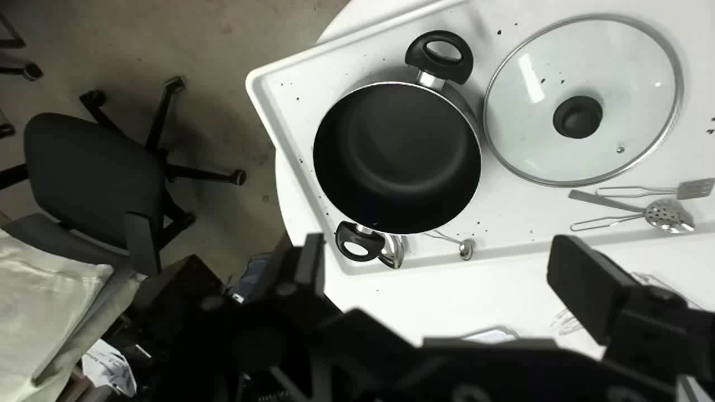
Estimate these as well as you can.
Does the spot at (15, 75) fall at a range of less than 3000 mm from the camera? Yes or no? yes
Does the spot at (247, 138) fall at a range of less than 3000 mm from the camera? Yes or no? yes
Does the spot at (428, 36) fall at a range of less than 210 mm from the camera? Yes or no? no
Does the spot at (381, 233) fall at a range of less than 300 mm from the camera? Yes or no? no
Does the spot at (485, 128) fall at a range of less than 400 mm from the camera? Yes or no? no
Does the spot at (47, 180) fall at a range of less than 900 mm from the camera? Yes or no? no
